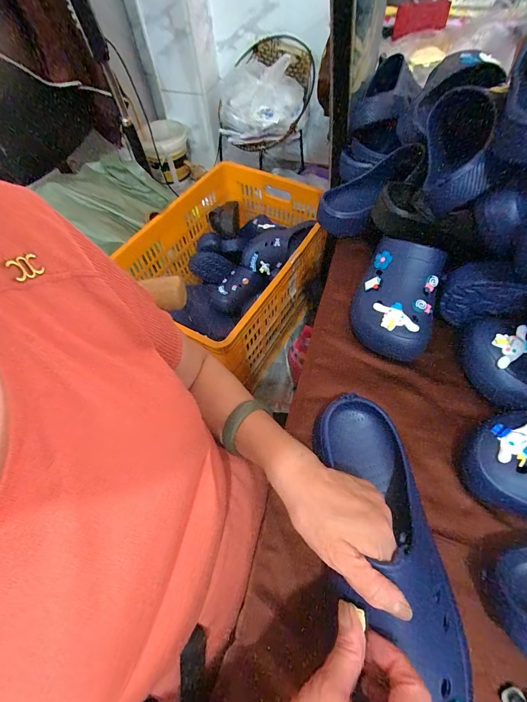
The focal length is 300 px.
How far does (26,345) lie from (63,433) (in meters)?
0.057

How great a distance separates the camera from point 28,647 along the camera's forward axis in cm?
15.1

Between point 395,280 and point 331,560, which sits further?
point 395,280

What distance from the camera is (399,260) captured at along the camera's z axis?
1.397 ft

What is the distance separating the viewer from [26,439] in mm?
168

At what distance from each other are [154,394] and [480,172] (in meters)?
0.437

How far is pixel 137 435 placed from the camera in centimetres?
20.9

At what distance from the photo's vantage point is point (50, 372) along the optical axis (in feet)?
0.605

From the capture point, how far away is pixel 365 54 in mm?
542

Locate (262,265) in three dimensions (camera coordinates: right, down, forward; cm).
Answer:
(-0.3, -29.6, 105.4)

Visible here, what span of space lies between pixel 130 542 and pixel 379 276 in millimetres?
409

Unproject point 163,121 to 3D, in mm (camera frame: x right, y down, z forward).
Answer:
(-517, -1192, 1578)

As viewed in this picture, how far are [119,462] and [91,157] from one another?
1499mm

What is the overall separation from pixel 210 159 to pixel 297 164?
1.615 ft

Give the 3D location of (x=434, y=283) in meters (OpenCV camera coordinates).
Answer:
(0.230, -0.091, 0.408)

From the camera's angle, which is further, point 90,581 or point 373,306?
point 373,306

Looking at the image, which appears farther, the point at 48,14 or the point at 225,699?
the point at 48,14

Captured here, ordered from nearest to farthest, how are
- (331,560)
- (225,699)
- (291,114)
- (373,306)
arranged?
(331,560)
(225,699)
(373,306)
(291,114)

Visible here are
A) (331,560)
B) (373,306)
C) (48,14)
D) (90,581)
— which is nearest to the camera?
(90,581)

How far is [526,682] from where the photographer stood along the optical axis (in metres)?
0.256

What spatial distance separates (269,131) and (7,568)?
1.604 metres

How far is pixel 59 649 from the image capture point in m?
0.157

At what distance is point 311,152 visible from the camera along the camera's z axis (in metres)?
1.640
